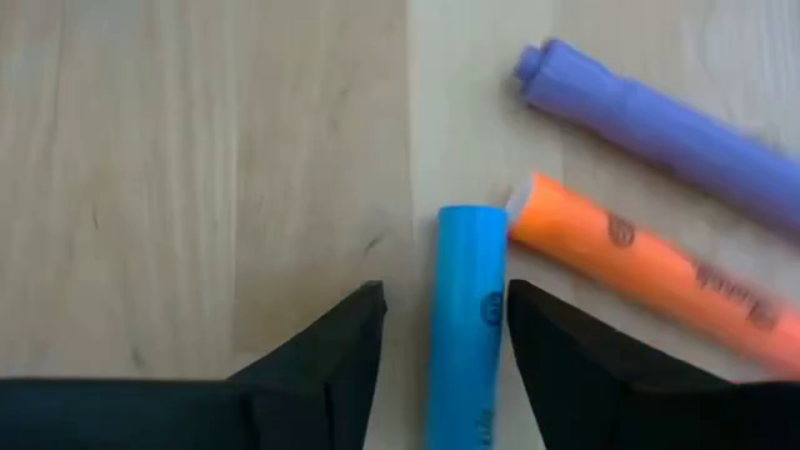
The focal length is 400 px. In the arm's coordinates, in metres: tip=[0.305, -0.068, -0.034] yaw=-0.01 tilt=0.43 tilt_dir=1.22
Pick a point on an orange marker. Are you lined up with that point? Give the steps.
Orange marker: pixel (638, 269)
Where the gripper would land: (441, 295)
Error right in the image ≈ 0.045 m
Error up in the image ≈ 0.008 m
Image right, in the arm's axes = (cos(yaw), sin(yaw)) = (cos(-0.01), sin(-0.01)) = (1.000, -0.010)
Image up, in the arm's axes = (-sin(yaw), cos(yaw)) = (0.010, 1.000)
Move = error right * image right + error up * image up = 0.045 * (1.000, -0.010) + 0.008 * (0.010, 1.000) = (0.045, 0.008) m
New position = tip + move = (0.305, -0.068) + (0.045, 0.008) = (0.350, -0.060) m
Distance to move = sqrt(0.045^2 + 0.008^2) = 0.046 m
Lined up (within 0.02 m)? 0.046 >= 0.02, so no
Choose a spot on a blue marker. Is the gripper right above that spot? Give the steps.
Blue marker: pixel (469, 328)
Where the gripper would land: (441, 295)
Error right in the image ≈ 0.003 m
Error up in the image ≈ -0.005 m
Image right, in the arm's axes = (cos(yaw), sin(yaw)) = (cos(-0.01), sin(-0.01)) = (1.000, -0.010)
Image up, in the arm's axes = (-sin(yaw), cos(yaw)) = (0.010, 1.000)
Move = error right * image right + error up * image up = 0.003 * (1.000, -0.010) + (-0.005) * (0.010, 1.000) = (0.003, -0.005) m
New position = tip + move = (0.305, -0.068) + (0.003, -0.005) = (0.308, -0.073) m
Distance to move = sqrt(0.003^2 + (-0.005)^2) = 0.006 m
Lined up (within 0.02 m)? 0.006 < 0.02, so yes
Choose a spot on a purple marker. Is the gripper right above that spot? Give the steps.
Purple marker: pixel (663, 126)
Where the gripper would land: (441, 295)
Error right in the image ≈ 0.052 m
Error up in the image ≈ 0.044 m
Image right, in the arm's axes = (cos(yaw), sin(yaw)) = (cos(-0.01), sin(-0.01)) = (1.000, -0.010)
Image up, in the arm's axes = (-sin(yaw), cos(yaw)) = (0.010, 1.000)
Move = error right * image right + error up * image up = 0.052 * (1.000, -0.010) + 0.044 * (0.010, 1.000) = (0.052, 0.043) m
New position = tip + move = (0.305, -0.068) + (0.052, 0.043) = (0.357, -0.025) m
Distance to move = sqrt(0.052^2 + 0.043^2) = 0.067 m
Lined up (within 0.02 m)? 0.067 >= 0.02, so no
